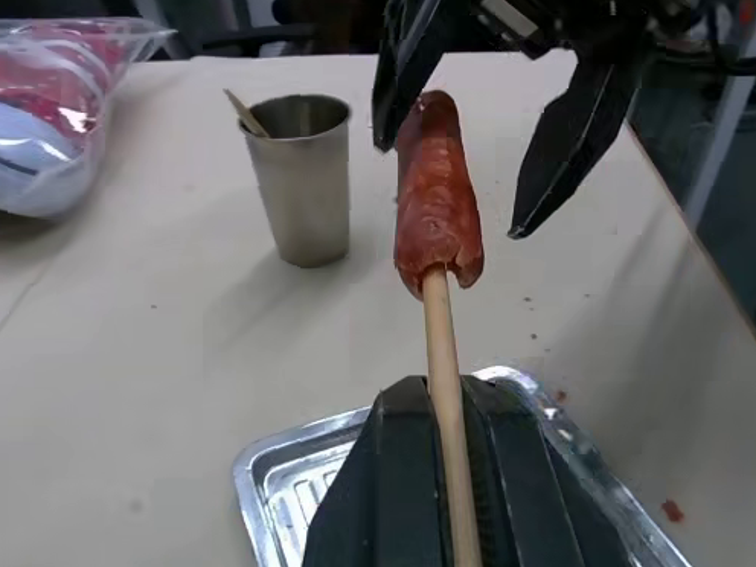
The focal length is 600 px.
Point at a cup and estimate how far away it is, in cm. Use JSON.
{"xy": [297, 179], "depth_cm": 33.0}
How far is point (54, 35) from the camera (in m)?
0.46
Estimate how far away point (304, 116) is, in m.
0.35
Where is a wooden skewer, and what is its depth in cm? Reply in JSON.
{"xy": [447, 435], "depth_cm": 7.9}
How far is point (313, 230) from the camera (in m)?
0.35
